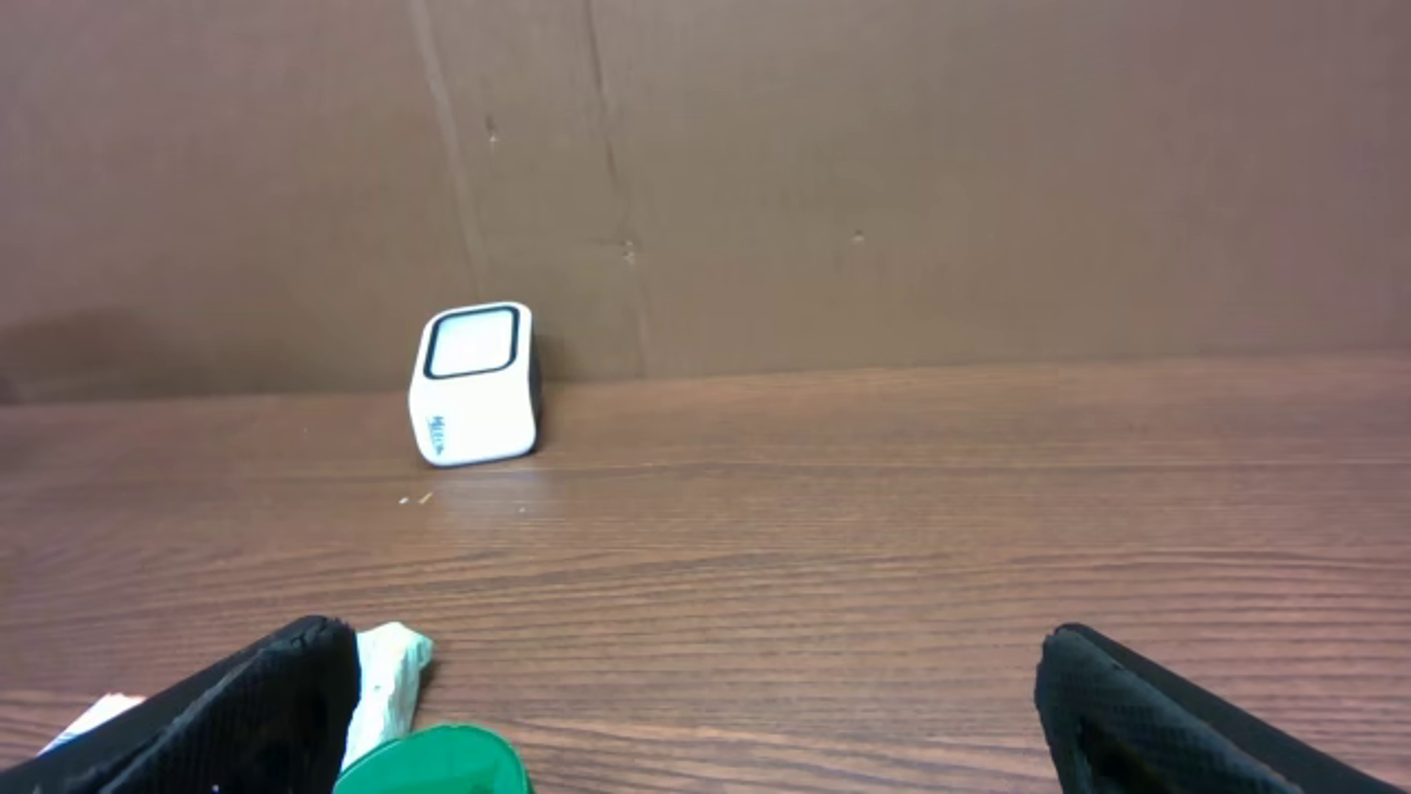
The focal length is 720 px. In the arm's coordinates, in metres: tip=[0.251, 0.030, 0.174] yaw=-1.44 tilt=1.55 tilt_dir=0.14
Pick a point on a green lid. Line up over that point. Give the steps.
Green lid: pixel (453, 759)
Where the gripper would land: below the image
Offset right in the image ~ -0.083 m
Offset up in the image ~ 0.066 m
Image right, in the arm's axes = (cos(yaw), sin(yaw)) = (cos(-1.44), sin(-1.44)) = (0.130, -0.991)
Image up, in the arm's axes = (-sin(yaw), cos(yaw)) = (0.991, 0.130)
Move = offset right * image right + offset up * image up = -0.083 * (0.130, -0.991) + 0.066 * (0.991, 0.130) = (0.055, 0.091) m
Goal = tip + move = (0.251, 0.030) + (0.055, 0.091) = (0.306, 0.121) m
Length of the move = sqrt(0.055**2 + 0.091**2) = 0.106 m
Lined up to begin with (within 0.02 m)? 0.106 >= 0.02, so no
